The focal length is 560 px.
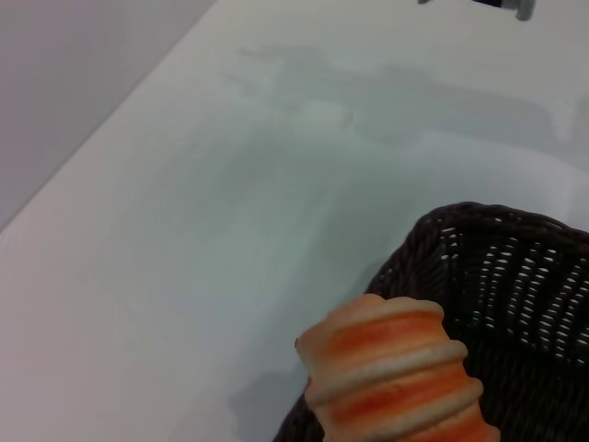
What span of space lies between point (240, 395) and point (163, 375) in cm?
5.7

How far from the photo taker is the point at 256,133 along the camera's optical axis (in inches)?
20.64

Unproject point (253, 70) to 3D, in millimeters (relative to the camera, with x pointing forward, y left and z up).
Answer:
(577, 36, 157)

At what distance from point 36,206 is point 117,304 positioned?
131 millimetres

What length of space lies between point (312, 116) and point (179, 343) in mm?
248

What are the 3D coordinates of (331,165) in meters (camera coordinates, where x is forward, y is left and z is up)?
(0.493, -0.038, 0.051)

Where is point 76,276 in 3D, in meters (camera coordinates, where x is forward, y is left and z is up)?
(0.445, 0.167, -0.042)

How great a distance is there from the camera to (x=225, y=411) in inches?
14.75

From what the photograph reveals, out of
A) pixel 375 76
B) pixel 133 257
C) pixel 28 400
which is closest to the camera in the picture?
pixel 28 400

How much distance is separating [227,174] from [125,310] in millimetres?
149

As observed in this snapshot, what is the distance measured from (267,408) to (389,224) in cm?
17.4

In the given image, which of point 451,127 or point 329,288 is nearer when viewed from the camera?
point 329,288

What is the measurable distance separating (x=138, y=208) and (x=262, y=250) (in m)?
0.119

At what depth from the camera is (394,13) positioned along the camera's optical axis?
60.5cm

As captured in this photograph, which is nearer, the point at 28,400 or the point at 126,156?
the point at 28,400

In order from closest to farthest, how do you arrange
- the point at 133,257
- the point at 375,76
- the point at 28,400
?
1. the point at 28,400
2. the point at 133,257
3. the point at 375,76

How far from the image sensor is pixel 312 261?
43.8 centimetres

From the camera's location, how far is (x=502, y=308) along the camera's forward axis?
36.9 cm

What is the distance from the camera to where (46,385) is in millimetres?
387

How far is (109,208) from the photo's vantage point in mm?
485

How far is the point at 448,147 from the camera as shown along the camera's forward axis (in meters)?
0.492

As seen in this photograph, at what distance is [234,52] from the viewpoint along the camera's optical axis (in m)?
0.595
